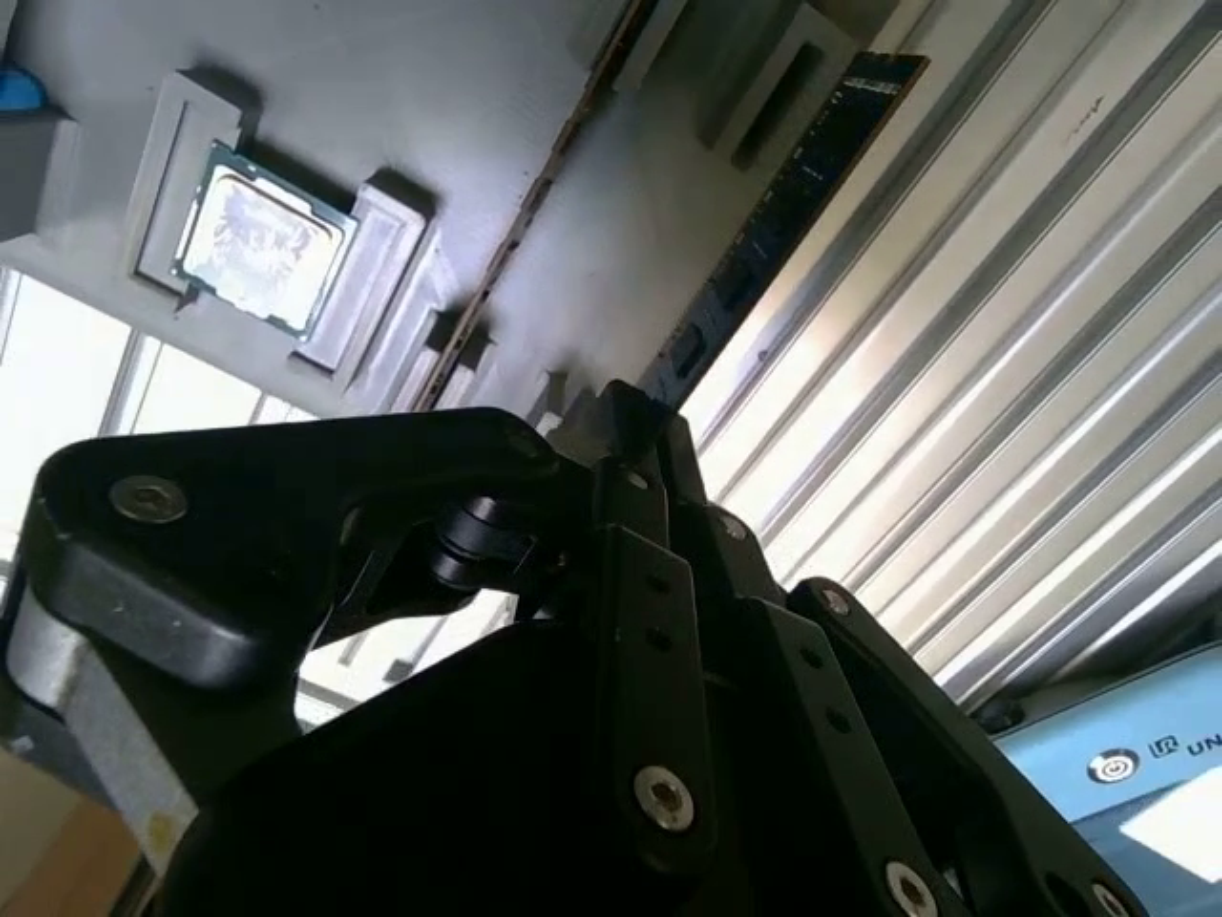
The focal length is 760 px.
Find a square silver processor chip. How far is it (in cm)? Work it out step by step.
Location: (264, 247)
Endpoints: (229, 303), (288, 185)
Apparent size = √((288 − 229)² + (303 − 185)²) = 132 px
True size ≈ 3.5 cm
Distance from the camera = focal length × true size / apparent size = 760 × 3.5 / 132 = 20.2 cm
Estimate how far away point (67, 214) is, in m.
0.20
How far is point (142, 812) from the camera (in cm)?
6.3
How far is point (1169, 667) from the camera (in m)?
0.26
